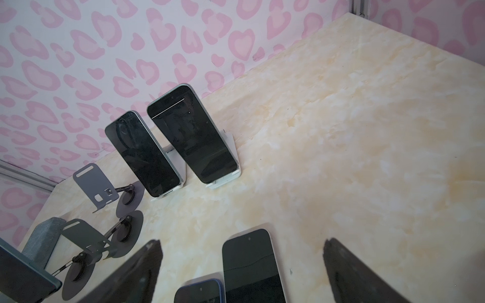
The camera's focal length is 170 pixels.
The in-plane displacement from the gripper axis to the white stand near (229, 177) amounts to 20 mm left and 77 mm down.
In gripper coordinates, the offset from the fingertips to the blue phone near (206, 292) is 44 mm left, 151 mm down and 54 mm forward.
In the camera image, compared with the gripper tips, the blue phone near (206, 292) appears lower.
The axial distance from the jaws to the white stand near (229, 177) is 179 mm.
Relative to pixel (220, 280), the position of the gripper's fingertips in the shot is higher.
